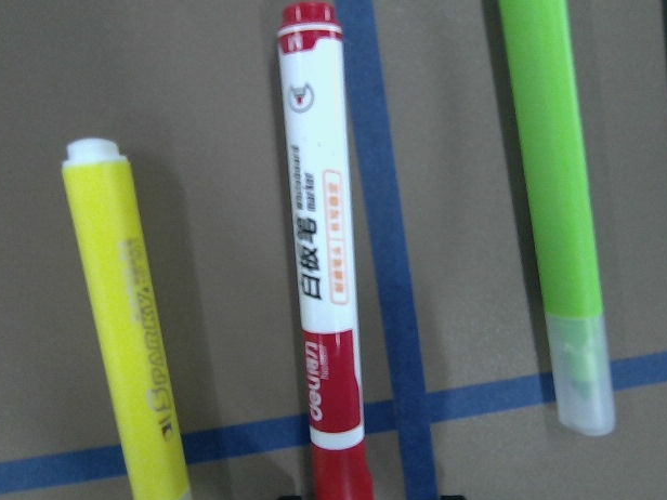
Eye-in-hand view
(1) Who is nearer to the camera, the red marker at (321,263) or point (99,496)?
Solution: red marker at (321,263)
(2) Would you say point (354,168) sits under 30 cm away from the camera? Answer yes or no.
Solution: yes
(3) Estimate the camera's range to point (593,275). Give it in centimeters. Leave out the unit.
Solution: 13.5
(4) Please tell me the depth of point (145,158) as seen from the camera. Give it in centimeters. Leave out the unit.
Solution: 13.5
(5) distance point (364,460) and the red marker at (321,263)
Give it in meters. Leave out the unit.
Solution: 0.060
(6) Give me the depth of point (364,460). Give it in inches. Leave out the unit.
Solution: 5.6
